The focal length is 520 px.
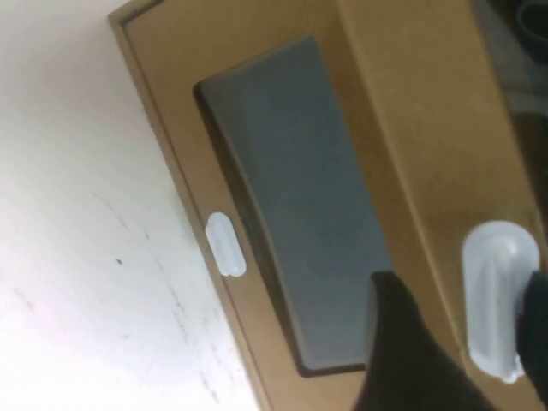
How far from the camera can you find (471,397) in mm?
67

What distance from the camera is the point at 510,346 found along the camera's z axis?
0.123 metres

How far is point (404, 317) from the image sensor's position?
0.091 meters

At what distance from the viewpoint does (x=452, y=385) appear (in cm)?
7.0

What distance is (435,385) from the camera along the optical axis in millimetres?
70

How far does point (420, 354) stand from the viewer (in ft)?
0.259

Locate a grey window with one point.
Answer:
(291, 196)

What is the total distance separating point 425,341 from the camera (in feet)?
0.273
